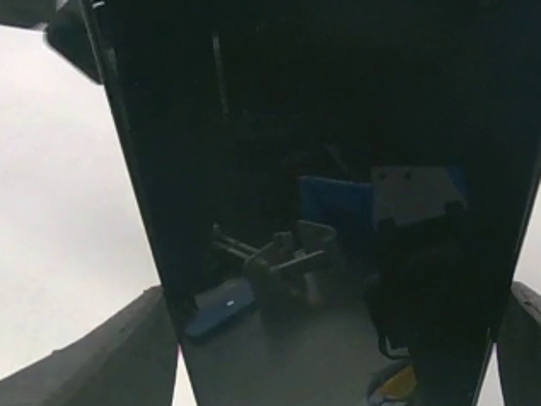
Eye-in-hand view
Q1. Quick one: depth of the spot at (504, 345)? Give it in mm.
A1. around 136 mm

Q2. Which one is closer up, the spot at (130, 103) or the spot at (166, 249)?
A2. the spot at (130, 103)

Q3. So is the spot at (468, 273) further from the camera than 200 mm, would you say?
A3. no

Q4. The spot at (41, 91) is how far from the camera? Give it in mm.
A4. around 519 mm

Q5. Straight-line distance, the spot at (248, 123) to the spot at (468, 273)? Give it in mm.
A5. around 52 mm

